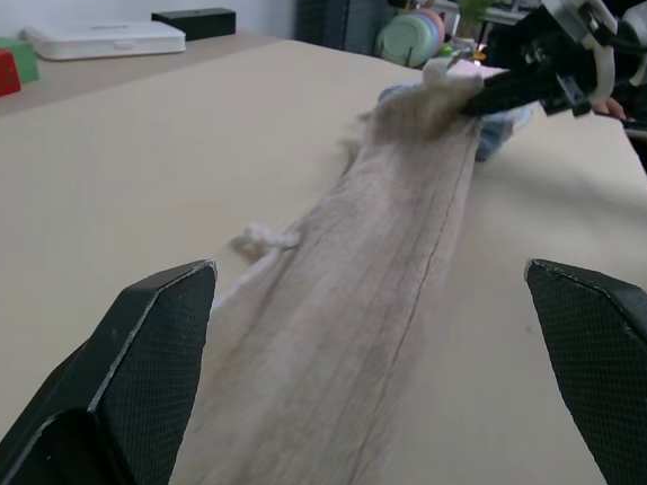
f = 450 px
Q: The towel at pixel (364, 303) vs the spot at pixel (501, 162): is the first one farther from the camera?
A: no
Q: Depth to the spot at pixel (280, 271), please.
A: 24.1 cm
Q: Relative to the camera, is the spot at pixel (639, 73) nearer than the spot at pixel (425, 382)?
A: no
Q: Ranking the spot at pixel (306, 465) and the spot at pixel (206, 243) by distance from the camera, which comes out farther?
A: the spot at pixel (206, 243)
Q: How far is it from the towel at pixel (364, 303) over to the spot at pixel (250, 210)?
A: 11.5 cm
